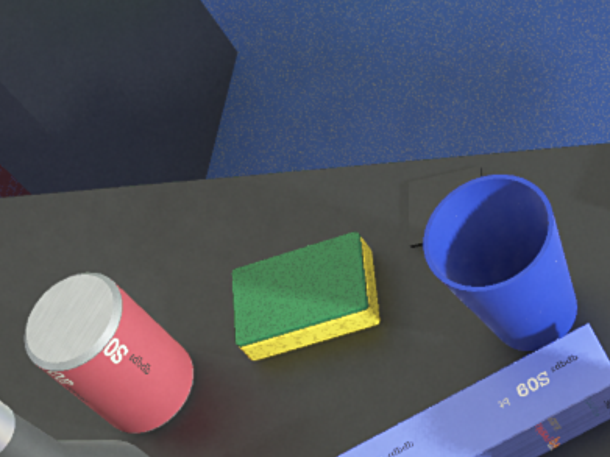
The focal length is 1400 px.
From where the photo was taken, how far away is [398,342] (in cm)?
96.1

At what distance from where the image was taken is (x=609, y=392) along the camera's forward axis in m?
0.840

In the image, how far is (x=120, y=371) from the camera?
0.946 metres

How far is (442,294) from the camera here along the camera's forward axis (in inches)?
38.06

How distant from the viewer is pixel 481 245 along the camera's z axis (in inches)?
35.80

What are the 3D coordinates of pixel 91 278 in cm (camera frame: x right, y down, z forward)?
(-14.4, 3.4, 95.6)

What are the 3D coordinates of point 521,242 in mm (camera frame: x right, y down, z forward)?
(143, 9, 913)

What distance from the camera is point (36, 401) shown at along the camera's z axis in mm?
1066

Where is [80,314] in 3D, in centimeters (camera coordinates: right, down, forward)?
(-14.9, 5.7, 94.3)

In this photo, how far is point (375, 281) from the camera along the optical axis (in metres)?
0.993

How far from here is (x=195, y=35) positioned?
6.958ft

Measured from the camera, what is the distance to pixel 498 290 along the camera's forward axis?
82.8cm
